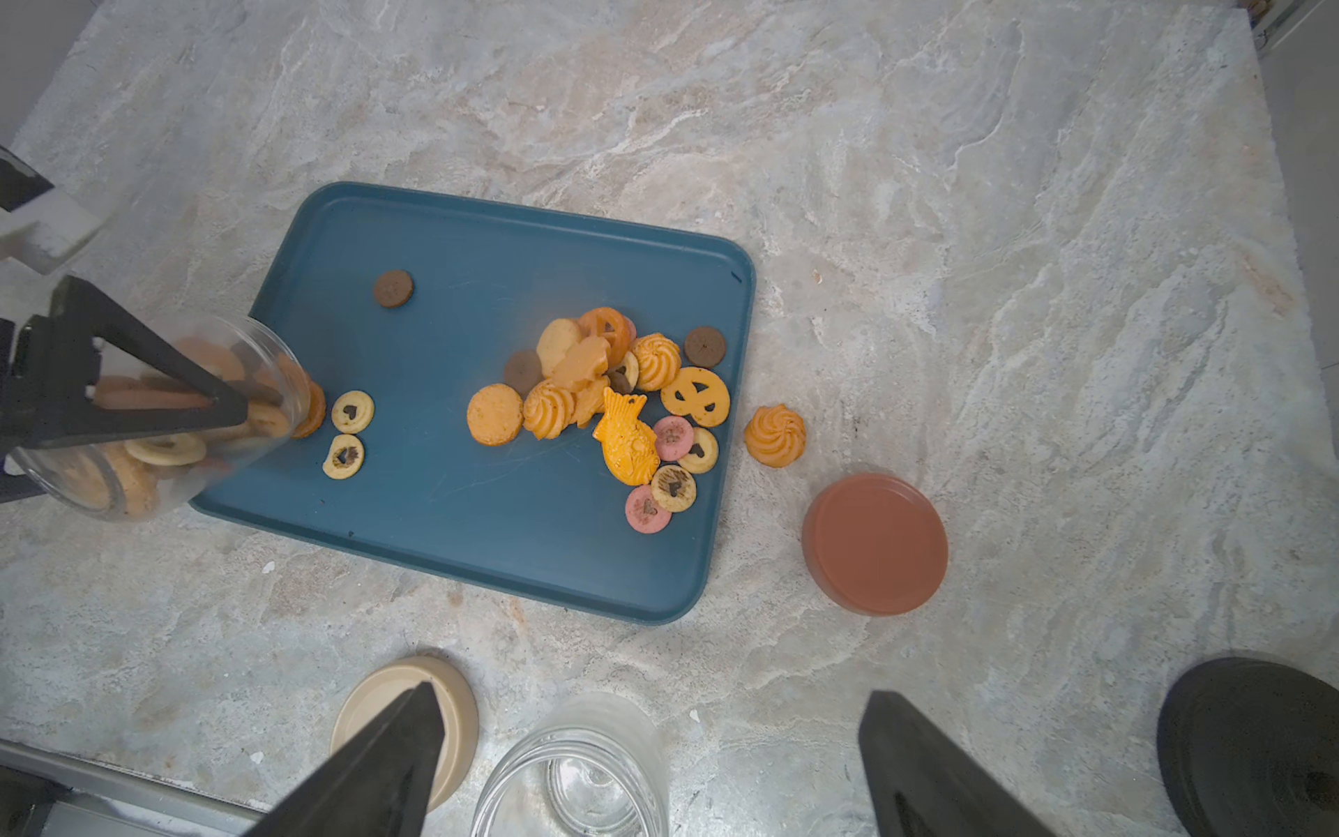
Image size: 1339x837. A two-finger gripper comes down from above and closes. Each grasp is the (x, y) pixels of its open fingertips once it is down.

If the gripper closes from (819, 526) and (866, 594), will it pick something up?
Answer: No

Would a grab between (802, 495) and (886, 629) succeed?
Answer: Yes

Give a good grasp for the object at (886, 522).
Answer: [[846, 472], [893, 621]]

